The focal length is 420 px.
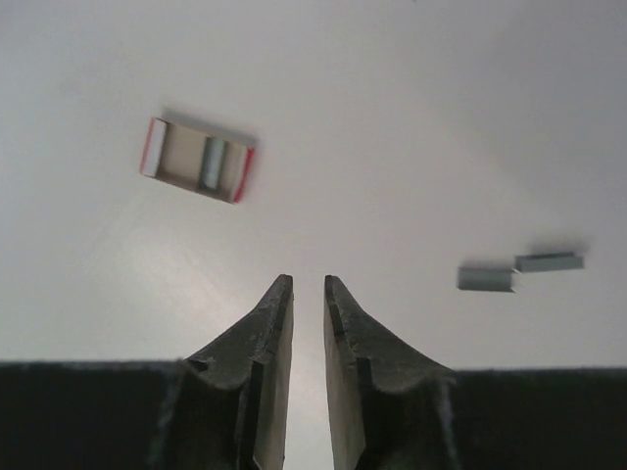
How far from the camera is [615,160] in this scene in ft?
0.79

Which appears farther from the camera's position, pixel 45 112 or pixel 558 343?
pixel 45 112

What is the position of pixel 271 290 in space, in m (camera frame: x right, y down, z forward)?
(-0.012, 0.016, 0.125)

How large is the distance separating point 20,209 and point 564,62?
37.2cm

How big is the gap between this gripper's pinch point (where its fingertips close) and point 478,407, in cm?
11.9

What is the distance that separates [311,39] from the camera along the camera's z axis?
254mm

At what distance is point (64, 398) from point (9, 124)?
338 mm

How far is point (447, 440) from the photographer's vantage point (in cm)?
3.1

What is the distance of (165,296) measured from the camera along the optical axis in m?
0.30

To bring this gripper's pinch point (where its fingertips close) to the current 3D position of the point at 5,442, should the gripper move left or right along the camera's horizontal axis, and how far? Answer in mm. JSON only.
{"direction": "left", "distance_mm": 20}

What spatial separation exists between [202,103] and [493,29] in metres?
0.18

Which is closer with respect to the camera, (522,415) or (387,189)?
(522,415)

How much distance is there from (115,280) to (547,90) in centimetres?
30.8

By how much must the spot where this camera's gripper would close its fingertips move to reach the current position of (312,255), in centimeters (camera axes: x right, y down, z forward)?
(0.1, -0.4, 13.0)

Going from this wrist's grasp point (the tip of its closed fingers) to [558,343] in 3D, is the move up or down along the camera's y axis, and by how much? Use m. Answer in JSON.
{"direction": "down", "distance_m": 0.052}

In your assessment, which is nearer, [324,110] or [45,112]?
[324,110]

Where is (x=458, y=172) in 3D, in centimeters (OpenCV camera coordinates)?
(8.8, -3.8, 25.6)

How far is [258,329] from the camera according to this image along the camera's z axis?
0.307 feet

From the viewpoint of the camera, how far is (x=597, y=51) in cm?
23.3

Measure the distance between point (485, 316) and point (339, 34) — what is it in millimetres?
198

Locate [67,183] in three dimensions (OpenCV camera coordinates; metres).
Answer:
(-0.174, -0.036, 0.295)

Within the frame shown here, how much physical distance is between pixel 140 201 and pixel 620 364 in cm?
33.1

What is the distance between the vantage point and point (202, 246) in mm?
289

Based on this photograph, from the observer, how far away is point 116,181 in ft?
0.95

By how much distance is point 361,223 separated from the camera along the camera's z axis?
0.887 ft

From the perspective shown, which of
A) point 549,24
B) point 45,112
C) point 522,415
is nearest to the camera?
point 522,415

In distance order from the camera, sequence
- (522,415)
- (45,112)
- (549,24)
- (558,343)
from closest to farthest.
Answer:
1. (522,415)
2. (549,24)
3. (558,343)
4. (45,112)
